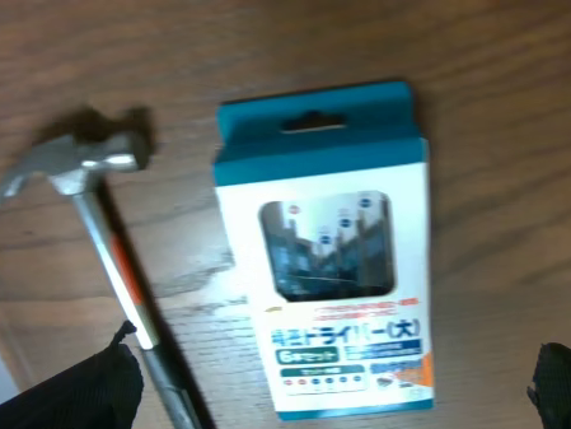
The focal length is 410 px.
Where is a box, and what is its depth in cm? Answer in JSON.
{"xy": [321, 166], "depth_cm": 14.6}
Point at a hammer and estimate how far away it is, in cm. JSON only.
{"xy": [73, 161], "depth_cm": 15.4}
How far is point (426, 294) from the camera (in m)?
0.166
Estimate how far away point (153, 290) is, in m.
0.196
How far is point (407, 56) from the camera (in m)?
0.151
